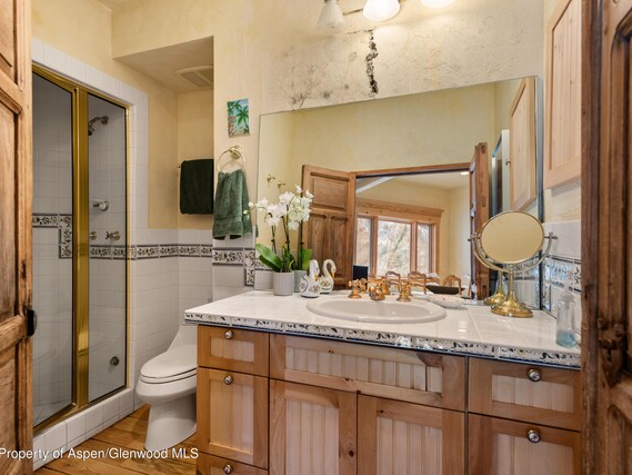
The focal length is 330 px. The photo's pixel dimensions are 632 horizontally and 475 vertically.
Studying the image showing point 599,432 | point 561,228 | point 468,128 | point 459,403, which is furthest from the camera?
point 468,128

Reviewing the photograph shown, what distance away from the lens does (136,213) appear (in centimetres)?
218

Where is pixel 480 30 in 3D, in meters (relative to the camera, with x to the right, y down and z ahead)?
(0.73, -0.92, 1.50)

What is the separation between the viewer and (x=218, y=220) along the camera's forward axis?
6.19 feet

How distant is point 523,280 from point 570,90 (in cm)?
74

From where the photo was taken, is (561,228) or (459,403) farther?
(561,228)

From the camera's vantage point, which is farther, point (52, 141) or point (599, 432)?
point (52, 141)

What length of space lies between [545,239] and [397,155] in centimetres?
72

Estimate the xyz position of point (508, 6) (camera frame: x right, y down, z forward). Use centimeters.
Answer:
(83, -100, 146)

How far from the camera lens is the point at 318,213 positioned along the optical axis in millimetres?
1786

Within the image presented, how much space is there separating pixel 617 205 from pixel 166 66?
2465 mm

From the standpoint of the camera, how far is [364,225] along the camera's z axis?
169cm

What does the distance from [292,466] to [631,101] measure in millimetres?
1349

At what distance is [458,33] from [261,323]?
60.6 inches

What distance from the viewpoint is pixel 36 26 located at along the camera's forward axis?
64.5 inches

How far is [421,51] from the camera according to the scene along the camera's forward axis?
5.21 feet

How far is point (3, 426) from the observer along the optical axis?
0.74 m

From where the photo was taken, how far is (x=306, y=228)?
5.96 ft

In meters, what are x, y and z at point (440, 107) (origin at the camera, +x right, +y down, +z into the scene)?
(0.57, -0.60, 1.55)

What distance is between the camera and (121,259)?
7.03ft

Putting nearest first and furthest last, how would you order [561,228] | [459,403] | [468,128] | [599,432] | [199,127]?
[599,432] < [459,403] < [561,228] < [468,128] < [199,127]

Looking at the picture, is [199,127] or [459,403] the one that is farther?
[199,127]

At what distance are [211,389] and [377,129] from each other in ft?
4.55
